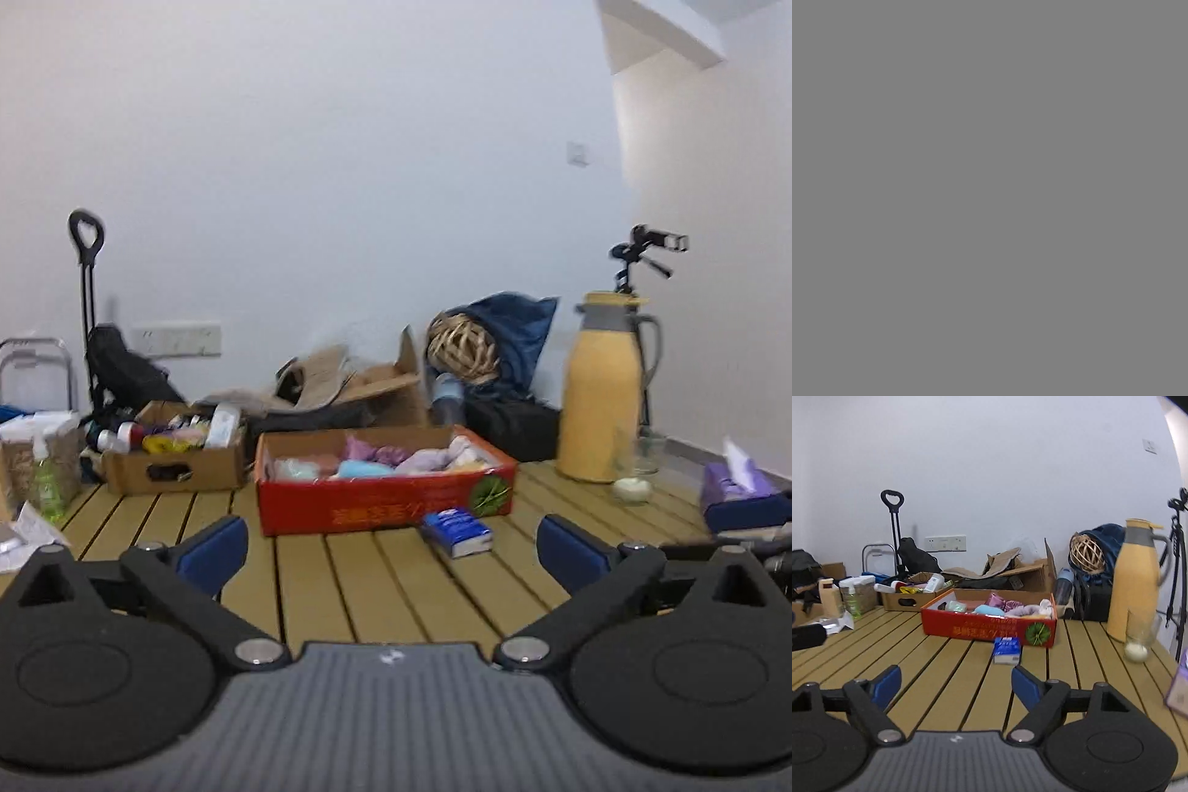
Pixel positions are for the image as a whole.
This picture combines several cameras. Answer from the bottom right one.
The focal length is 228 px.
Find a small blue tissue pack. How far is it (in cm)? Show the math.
Pixel: (1007, 650)
Endpoints: (993, 649), (1021, 653)
Size in pixels = √((1021 - 993)² + (653 - 649)²) = 28 px
True size ≈ 5.6 cm
Distance from the camera = focal length · true size / size in pixels = 228 · 5.6 / 28 = 45.6 cm
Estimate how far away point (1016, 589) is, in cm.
84.3
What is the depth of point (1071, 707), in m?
0.082
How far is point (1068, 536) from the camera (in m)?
1.034
